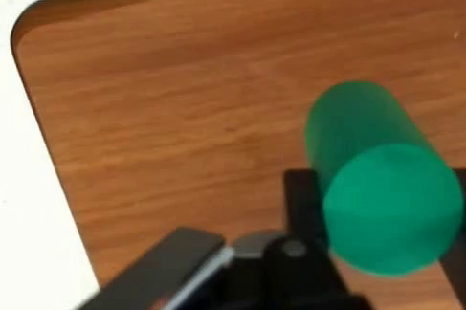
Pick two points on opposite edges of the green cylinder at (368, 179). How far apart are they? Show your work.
Actual size ≈ 2.5 cm
Opposite edges: (321, 191), (442, 161)
Apparent size = √((442 - 321)² + (191 - 161)²) = 125 px
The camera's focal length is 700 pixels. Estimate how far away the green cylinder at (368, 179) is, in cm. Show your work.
Depth = focal length × actual size / apparent size = 700 × 2.5 / 125 = 14.0 cm
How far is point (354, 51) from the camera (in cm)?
24.7
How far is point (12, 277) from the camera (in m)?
1.292
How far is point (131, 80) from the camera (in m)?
0.259
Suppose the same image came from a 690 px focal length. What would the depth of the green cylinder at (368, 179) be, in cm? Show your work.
Depth = focal length × actual size / apparent size = 690 × 2.5 / 125 = 13.8 cm
